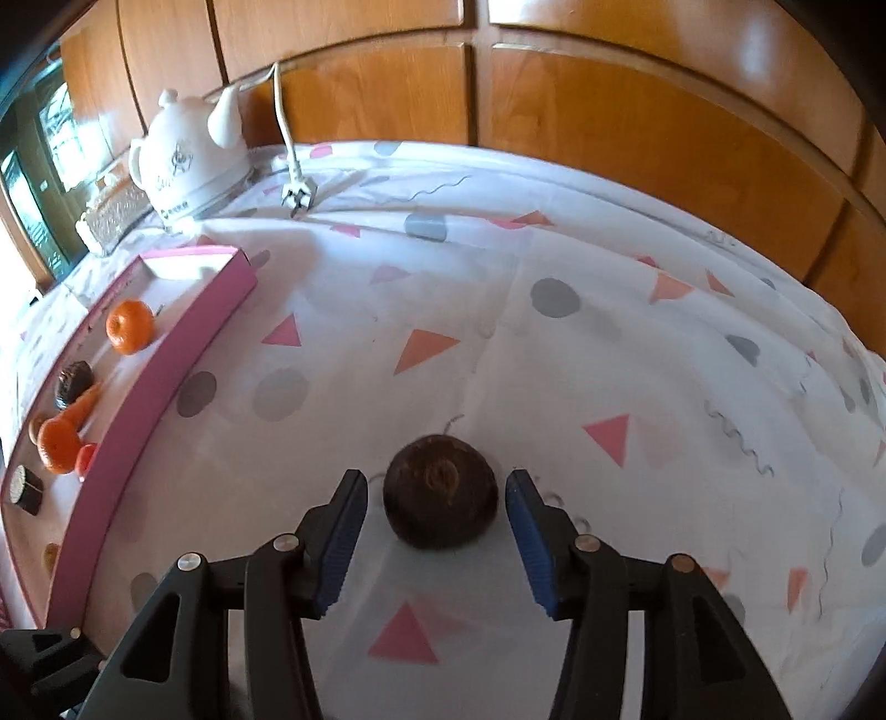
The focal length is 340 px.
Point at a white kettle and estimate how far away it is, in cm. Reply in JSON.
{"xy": [189, 161], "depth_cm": 24.6}
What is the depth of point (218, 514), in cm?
12.4
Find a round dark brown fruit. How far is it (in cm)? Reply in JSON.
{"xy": [441, 499], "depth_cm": 11.2}
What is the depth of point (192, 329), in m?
0.162
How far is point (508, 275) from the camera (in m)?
0.194
